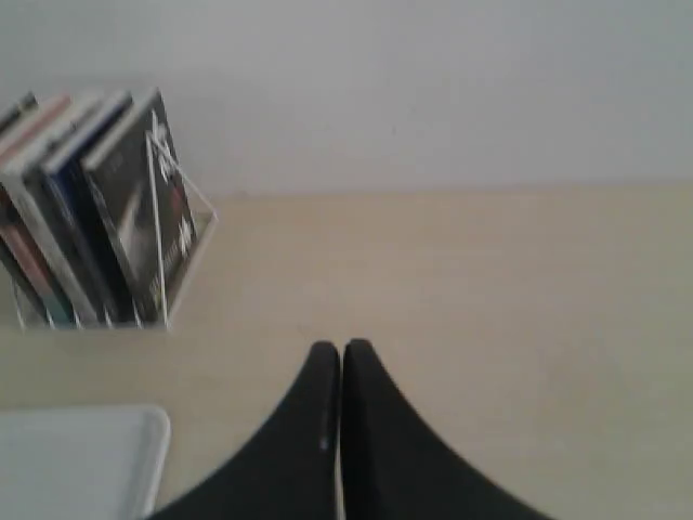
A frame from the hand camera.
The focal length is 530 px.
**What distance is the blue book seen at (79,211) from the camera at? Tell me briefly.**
It's 44.9 centimetres away.

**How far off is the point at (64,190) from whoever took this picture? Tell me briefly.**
The camera is 43.2 centimetres from the point at (64,190).

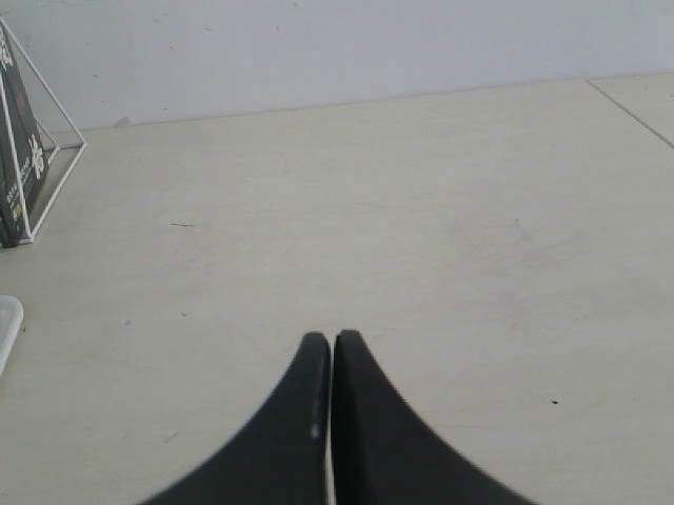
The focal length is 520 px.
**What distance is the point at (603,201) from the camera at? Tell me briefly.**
It's 45.0 centimetres away.

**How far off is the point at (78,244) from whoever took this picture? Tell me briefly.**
The camera is 45.6 centimetres from the point at (78,244).

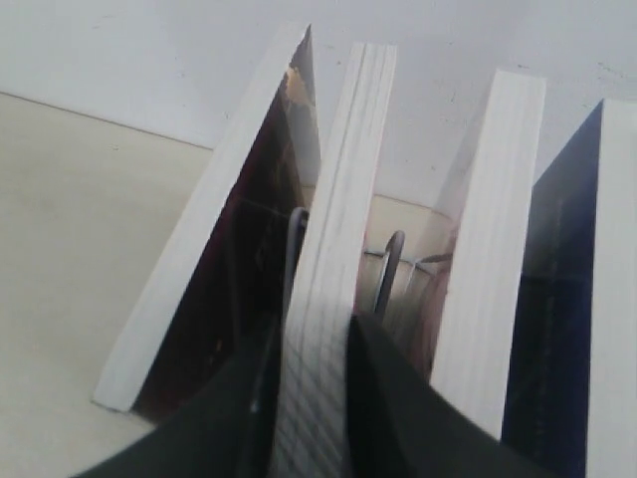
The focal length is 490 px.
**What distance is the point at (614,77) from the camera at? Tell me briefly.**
It's 25.4 centimetres away.

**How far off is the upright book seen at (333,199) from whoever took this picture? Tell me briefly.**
The camera is 12.7 centimetres from the upright book seen at (333,199).

